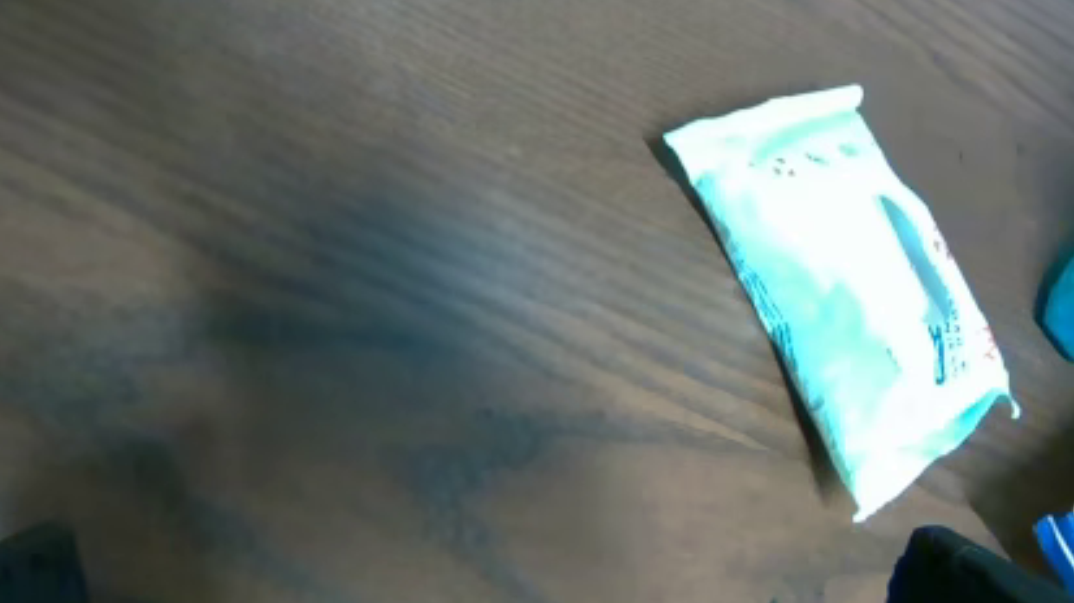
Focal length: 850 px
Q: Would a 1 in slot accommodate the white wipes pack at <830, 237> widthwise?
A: no
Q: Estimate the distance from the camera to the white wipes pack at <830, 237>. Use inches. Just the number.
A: 9.5
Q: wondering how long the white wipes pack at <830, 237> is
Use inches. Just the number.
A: 4.5
